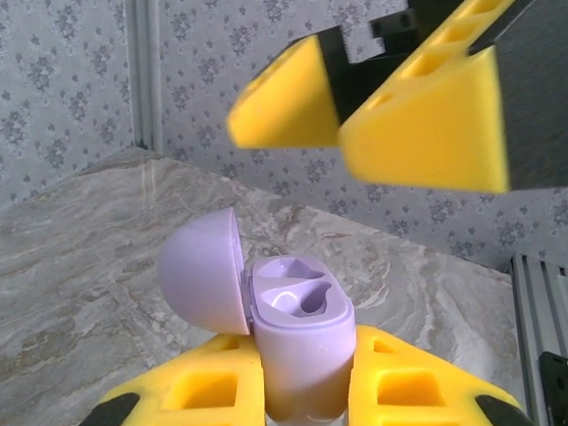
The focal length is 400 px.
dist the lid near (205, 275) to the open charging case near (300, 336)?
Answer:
2.0cm
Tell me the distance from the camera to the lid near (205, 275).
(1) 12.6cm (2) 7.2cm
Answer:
2
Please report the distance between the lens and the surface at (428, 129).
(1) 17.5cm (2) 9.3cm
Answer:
2
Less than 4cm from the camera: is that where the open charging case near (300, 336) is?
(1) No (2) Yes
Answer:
1
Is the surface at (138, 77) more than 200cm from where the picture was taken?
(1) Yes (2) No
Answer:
2
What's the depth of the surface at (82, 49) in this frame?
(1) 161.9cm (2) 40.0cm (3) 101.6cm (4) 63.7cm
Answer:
4
